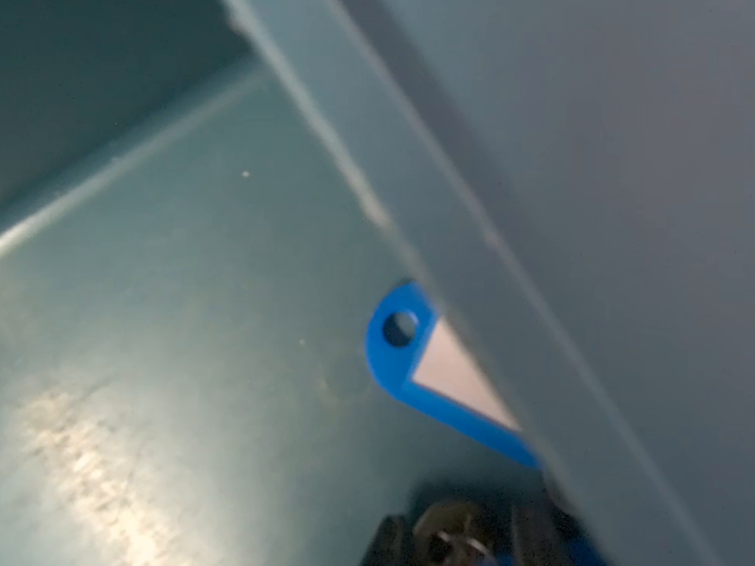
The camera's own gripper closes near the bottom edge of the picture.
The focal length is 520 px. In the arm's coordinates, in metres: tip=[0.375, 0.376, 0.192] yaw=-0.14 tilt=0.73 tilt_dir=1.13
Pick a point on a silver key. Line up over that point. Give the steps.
Silver key: pixel (448, 554)
Where the gripper would land: (439, 544)
Error right in the picture ≈ 0.001 m
Error up in the picture ≈ -0.002 m
Picture right, in the arm's axes = (cos(yaw), sin(yaw)) = (cos(-0.14), sin(-0.14)) = (0.990, -0.140)
Picture up, in the arm's axes = (-sin(yaw), cos(yaw)) = (0.140, 0.990)
Move = error right · picture right + error up · picture up = 0.001 · (0.990, -0.140) + (-0.002) · (0.140, 0.990) = (0.001, -0.002) m
New position = tip + move = (0.375, 0.376) + (0.001, -0.002) = (0.376, 0.374) m
Distance to move = √(0.001² + (-0.002)²) = 0.002 m
Already lined up (within 0.02 m)? 0.002 < 0.02, so yes
